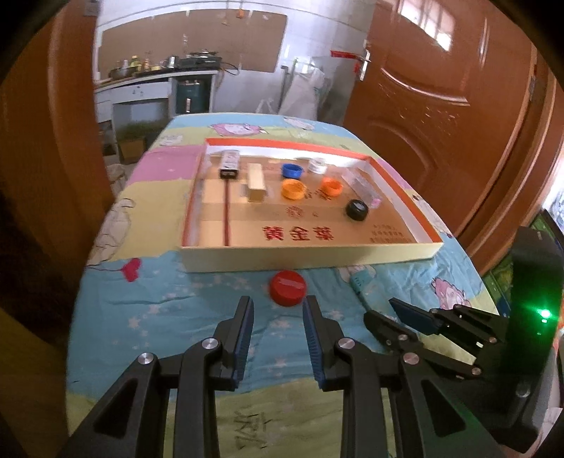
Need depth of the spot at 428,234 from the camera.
24.7 centimeters
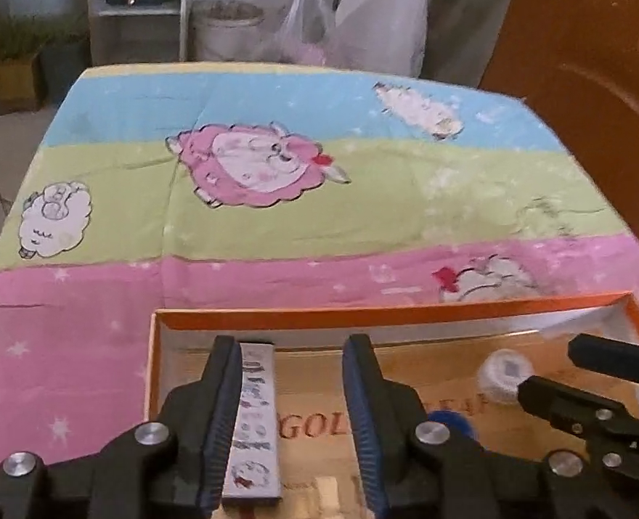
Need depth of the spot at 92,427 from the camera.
17.5 centimeters
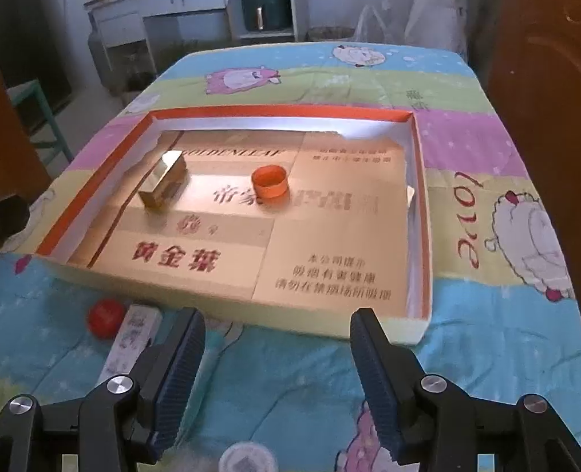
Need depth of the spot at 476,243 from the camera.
24.9 centimeters
